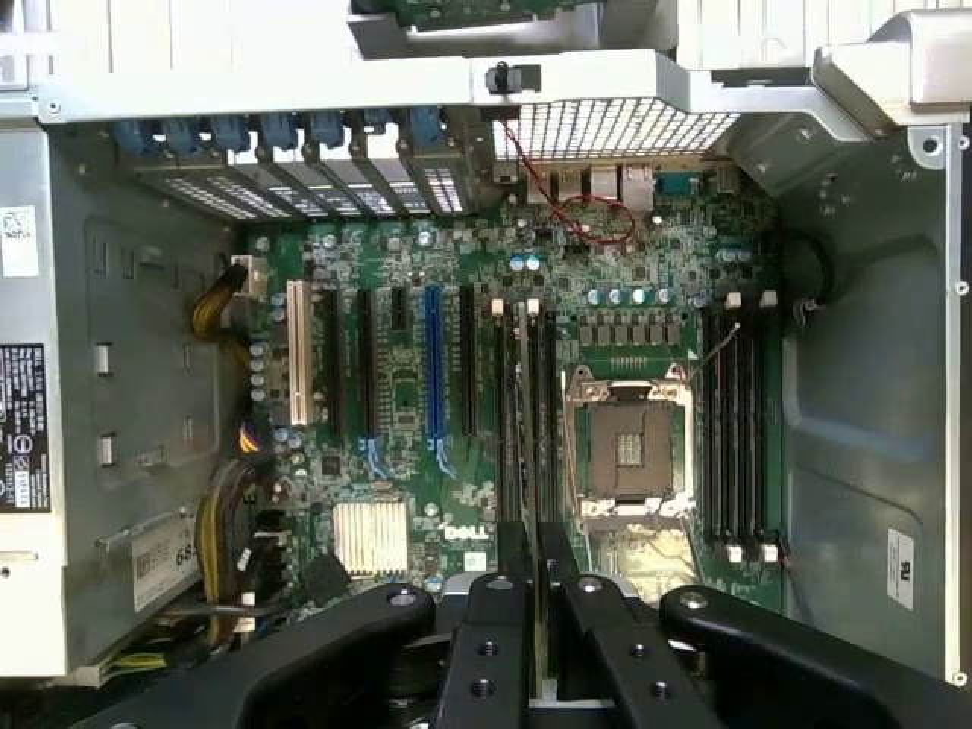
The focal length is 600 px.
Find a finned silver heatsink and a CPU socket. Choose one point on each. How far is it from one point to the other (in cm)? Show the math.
Finned silver heatsink: pixel (368, 535), depth ≈ 36.7 cm
CPU socket: pixel (626, 447), depth ≈ 36.1 cm
Gap in the image plane ≈ 16.6 cm
Depth gap = 36.7 - 36.1 = 0.6 cm
Total distance = √(gap in the image plane² + depth gap²) = √(16.6² + 0.6²) = 16.6 cm
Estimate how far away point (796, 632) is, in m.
0.092
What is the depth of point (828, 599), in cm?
30.9
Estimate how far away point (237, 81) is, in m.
0.211
